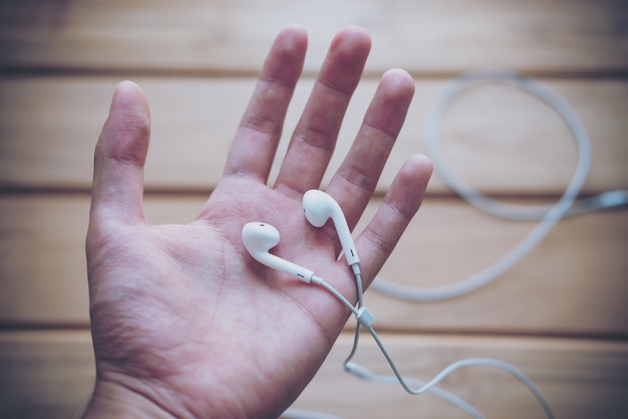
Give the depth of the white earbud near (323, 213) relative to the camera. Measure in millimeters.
341 mm
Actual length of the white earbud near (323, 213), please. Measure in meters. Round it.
0.04 m
